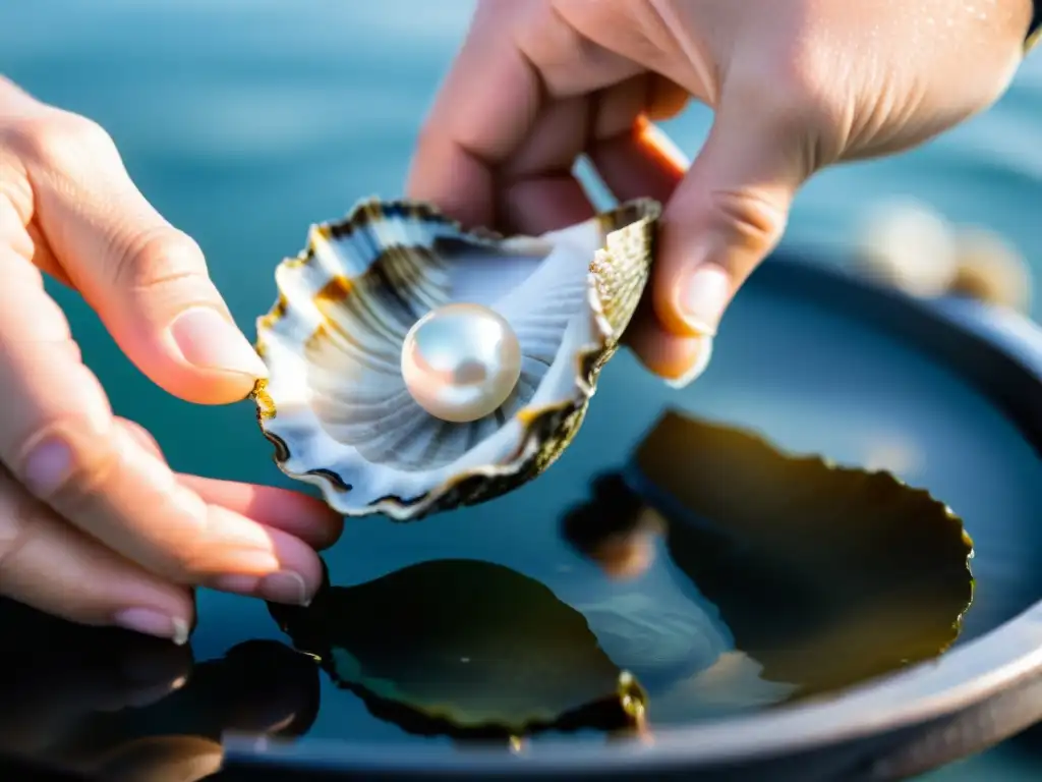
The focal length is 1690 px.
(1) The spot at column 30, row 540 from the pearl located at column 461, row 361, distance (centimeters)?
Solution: 8.0 cm
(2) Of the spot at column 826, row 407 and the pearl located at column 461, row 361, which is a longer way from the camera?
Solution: The spot at column 826, row 407
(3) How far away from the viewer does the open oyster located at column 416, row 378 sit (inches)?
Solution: 12.1 in
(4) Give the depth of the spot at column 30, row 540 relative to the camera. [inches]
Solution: 11.0 in
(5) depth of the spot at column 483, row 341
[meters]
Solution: 0.306 m
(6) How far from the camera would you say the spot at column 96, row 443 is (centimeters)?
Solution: 26.8 cm
